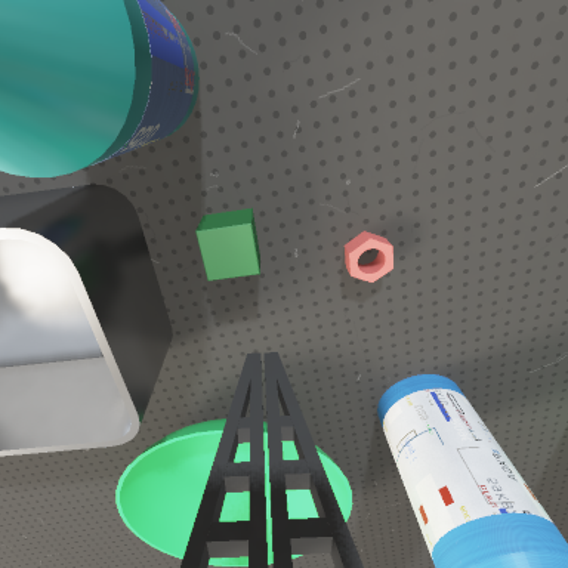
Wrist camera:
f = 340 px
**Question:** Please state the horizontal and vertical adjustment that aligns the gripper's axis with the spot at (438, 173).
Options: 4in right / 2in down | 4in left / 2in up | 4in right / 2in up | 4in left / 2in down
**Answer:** 4in right / 2in up

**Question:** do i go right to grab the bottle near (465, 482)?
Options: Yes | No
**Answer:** Yes

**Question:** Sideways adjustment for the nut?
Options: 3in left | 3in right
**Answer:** 3in right

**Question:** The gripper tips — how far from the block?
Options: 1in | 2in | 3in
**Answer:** 3in

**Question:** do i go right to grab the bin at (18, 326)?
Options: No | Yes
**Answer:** No

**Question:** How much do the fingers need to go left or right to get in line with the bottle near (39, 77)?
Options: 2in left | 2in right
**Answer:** 2in left

